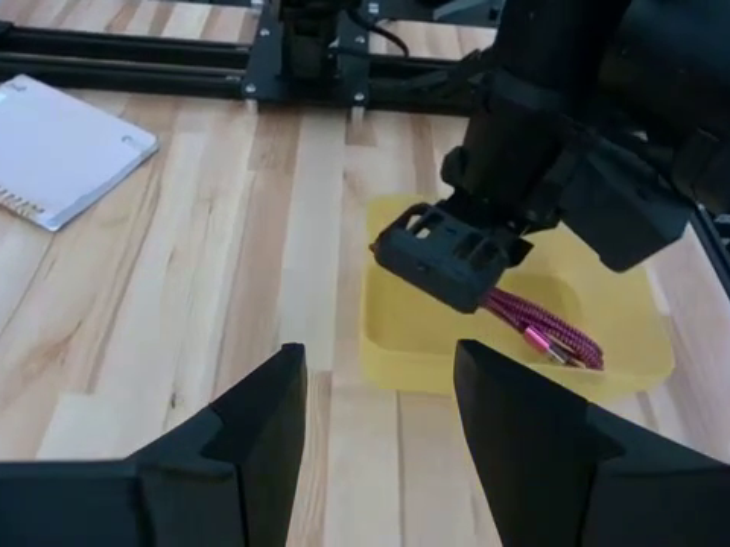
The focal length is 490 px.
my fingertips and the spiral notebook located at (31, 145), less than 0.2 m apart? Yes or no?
no
